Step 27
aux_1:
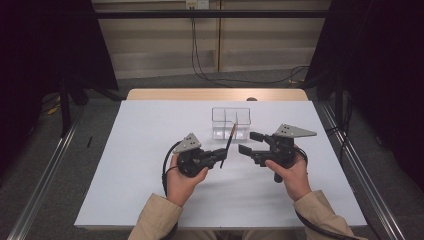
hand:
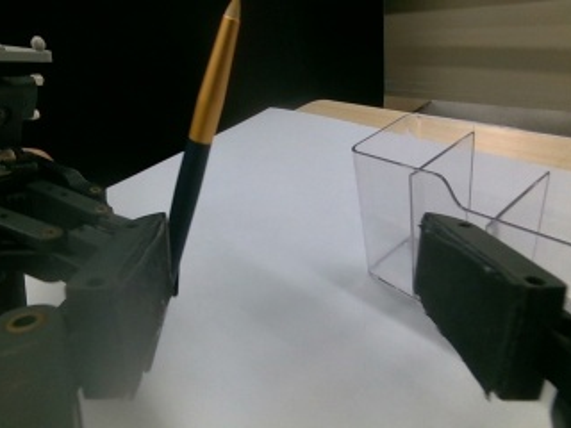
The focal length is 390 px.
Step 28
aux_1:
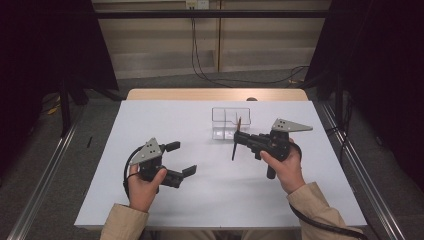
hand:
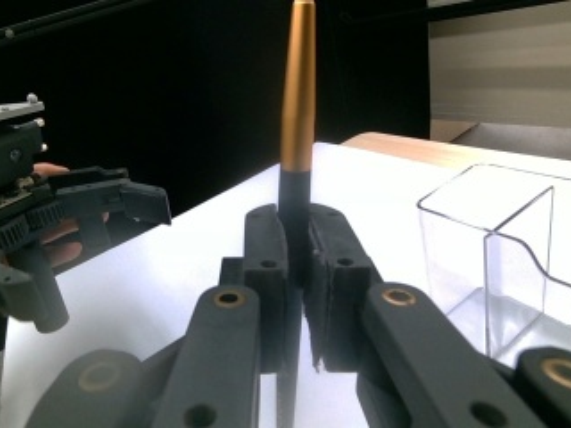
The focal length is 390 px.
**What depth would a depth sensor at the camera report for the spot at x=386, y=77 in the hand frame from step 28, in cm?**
123.0

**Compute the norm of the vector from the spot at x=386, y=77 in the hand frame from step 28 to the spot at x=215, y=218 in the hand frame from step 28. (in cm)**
93.6

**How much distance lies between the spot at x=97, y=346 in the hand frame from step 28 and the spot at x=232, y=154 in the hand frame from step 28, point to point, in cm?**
78.2

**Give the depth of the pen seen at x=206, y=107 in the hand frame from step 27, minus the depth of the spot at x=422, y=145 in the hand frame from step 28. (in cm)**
-46.9

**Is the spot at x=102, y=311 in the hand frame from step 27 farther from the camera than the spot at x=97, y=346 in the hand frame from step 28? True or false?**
false

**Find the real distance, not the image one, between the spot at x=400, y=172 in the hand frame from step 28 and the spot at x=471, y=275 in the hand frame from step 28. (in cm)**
27.8

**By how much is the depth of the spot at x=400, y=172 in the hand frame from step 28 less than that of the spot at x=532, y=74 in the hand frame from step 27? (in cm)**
83.7

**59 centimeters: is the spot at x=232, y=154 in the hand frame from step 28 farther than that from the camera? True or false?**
true

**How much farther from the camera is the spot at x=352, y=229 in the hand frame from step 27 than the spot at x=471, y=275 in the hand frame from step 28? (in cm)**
11.7

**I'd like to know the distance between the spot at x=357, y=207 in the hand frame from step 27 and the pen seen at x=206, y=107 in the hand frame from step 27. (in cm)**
26.2

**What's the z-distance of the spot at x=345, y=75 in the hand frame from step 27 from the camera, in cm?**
119.1

